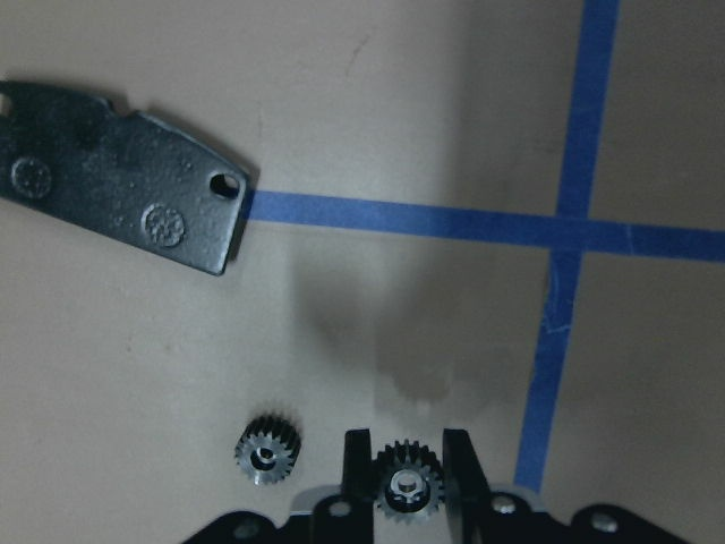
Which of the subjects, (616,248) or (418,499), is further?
(616,248)

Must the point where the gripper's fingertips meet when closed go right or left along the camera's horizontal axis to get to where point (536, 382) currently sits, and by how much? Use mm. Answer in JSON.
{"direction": "right", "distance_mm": 46}

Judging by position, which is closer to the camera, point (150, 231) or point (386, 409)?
point (150, 231)

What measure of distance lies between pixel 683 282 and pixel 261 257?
0.452 feet

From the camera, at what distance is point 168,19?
0.526 feet

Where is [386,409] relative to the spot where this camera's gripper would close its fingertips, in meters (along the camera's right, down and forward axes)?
(-0.005, -0.009, 0.026)

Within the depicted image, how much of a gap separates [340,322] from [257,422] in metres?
0.049

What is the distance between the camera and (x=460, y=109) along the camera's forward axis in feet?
0.525

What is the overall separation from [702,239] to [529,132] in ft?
0.212

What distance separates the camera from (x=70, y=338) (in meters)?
0.189

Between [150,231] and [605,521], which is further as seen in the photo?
[150,231]

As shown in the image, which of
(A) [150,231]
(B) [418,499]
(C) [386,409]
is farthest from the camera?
(C) [386,409]

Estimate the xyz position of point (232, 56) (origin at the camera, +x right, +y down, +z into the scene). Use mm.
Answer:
(-42, -66, 162)

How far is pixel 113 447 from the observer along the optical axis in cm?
19.9

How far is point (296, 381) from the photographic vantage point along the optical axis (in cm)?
18.7

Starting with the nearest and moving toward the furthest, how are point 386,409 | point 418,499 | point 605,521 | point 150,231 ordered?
point 605,521, point 418,499, point 150,231, point 386,409

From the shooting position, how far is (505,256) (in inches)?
6.69

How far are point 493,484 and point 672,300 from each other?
3.48 inches

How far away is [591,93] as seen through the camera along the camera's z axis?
0.156m

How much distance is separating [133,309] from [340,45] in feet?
0.373

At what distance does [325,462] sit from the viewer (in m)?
0.194

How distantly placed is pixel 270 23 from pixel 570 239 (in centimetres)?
11.5

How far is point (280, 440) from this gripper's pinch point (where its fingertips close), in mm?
47

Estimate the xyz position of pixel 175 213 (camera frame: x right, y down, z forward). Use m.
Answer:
(-0.060, -0.018, 0.165)

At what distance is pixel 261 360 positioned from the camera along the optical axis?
186mm

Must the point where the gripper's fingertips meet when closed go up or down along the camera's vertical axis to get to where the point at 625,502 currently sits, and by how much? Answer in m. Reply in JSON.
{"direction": "down", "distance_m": 0.025}

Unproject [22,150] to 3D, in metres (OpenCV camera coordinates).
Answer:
(-0.106, -0.037, 0.160)
